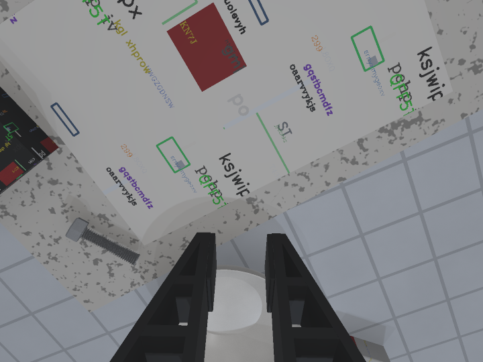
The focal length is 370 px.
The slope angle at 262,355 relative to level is 45°.
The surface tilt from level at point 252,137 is 0°.
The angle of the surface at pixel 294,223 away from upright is 90°.
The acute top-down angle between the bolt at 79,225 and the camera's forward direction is 55°.
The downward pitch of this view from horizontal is 67°.
